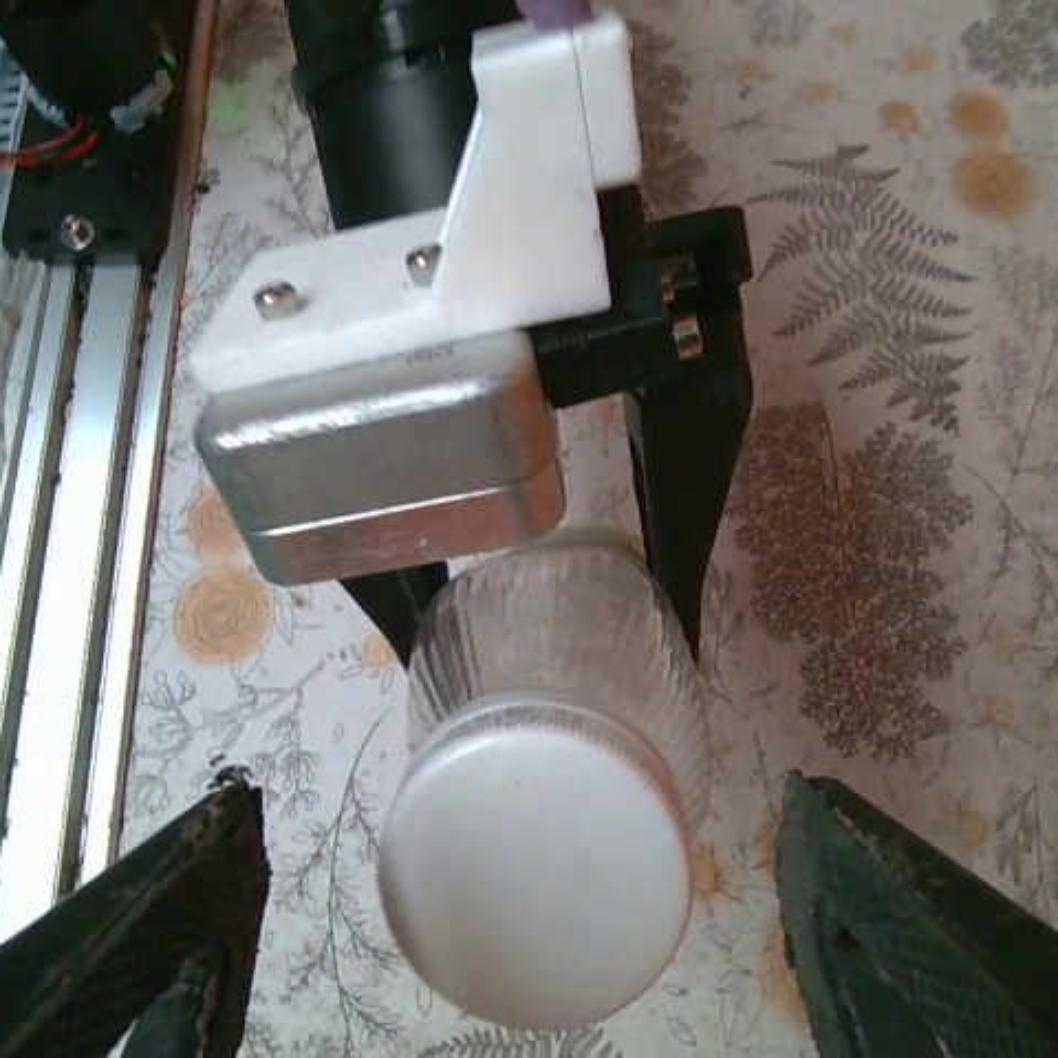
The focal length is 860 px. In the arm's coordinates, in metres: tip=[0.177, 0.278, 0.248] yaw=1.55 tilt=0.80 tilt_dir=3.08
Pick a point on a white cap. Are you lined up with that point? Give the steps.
White cap: pixel (536, 871)
Spot straight below the gripper: (522, 824)
Error right in the image: about 0.002 m
Error up in the image: about -0.006 m
Image right, in the arm's axes = (cos(yaw), sin(yaw)) = (cos(1.55), sin(1.55)) = (0.021, 1.000)
Image up, in the arm's axes = (-sin(yaw), cos(yaw)) = (-1.000, 0.021)
Move = error right * image right + error up * image up = 0.002 * (0.021, 1.000) + (-0.006) * (-1.000, 0.021) = (0.006, 0.002) m
Target = tip + move = (0.177, 0.278) + (0.006, 0.002) = (0.183, 0.280) m
Length of the move = sqrt(0.006^2 + 0.002^2) = 0.006 m
Lined up (within 0.02 m)? 0.006 < 0.02, so yes
